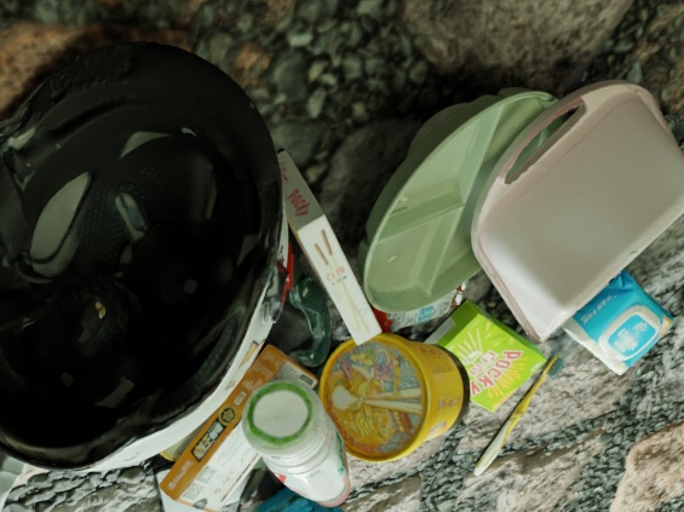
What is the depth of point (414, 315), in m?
1.04
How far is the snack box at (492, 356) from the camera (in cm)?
116.4
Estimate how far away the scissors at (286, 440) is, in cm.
104.1
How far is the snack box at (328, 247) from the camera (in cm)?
89.6
